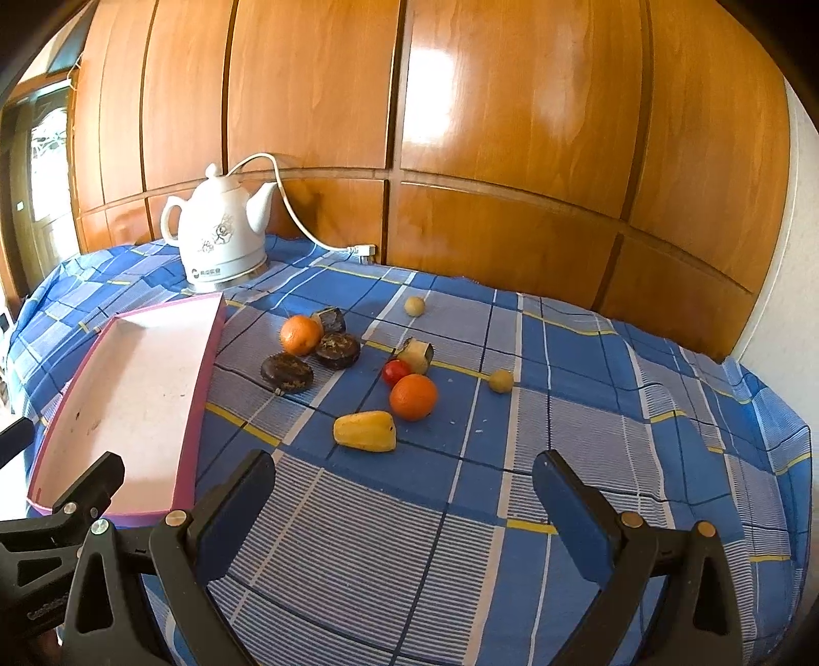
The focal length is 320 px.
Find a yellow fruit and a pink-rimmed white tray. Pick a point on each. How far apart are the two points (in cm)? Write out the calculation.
Yellow fruit: pixel (368, 431), depth ≈ 22.5 cm
Pink-rimmed white tray: pixel (134, 398), depth ≈ 23.4 cm
Offset across the image ≈ 25.0 cm
Depth offset = 23.4 - 22.5 = 0.9 cm
Distance = √(offset across the image² + depth offset²) = √(25.0² + 0.9²) = 25.0 cm
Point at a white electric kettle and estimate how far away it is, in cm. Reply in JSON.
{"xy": [220, 239], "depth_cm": 38.2}
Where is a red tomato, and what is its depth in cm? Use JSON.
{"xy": [393, 371], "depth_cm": 28.9}
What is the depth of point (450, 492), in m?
0.214
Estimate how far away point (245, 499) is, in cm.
8.1
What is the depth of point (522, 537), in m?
0.184
